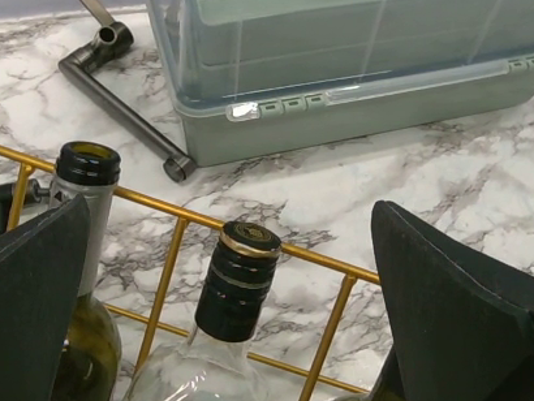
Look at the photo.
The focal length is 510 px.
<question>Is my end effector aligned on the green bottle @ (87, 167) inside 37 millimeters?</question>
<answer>No</answer>
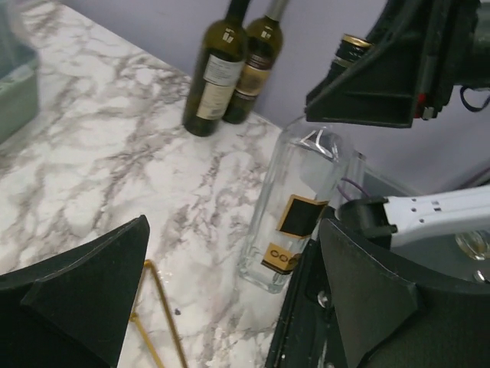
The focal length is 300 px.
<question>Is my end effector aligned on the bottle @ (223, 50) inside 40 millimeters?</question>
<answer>No</answer>
